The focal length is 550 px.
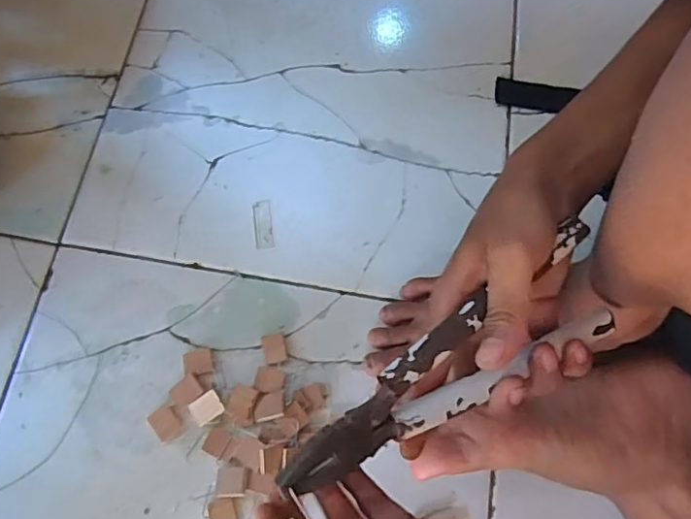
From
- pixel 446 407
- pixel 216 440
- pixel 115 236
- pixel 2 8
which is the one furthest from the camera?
pixel 2 8

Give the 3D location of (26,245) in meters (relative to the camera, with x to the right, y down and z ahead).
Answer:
(-0.289, -0.014, 0.489)

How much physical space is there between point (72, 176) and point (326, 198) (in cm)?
24.3

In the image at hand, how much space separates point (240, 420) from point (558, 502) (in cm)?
25.5

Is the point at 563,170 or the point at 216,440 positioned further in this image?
the point at 216,440

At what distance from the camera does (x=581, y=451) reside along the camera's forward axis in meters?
0.416

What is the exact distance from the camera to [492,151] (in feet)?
1.765

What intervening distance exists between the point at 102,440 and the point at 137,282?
0.425 feet

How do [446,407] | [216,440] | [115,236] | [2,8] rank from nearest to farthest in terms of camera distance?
[446,407]
[216,440]
[115,236]
[2,8]

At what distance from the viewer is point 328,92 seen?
54.9 cm

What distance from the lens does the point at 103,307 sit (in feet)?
1.572

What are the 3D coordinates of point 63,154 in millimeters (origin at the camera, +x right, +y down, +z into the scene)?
(-273, -102, 516)

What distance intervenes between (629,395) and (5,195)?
1.813ft

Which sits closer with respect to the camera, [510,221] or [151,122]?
[510,221]

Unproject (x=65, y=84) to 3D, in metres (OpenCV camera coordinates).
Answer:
(-0.286, -0.179, 0.538)

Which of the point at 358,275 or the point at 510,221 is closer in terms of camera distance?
the point at 510,221

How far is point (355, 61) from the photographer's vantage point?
56.0 cm

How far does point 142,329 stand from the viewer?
1.559 ft

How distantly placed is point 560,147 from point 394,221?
19.6 cm

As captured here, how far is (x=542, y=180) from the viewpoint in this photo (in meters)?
0.333

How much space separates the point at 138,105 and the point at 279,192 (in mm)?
175

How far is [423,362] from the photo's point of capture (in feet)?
0.994

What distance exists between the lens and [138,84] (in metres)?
0.541
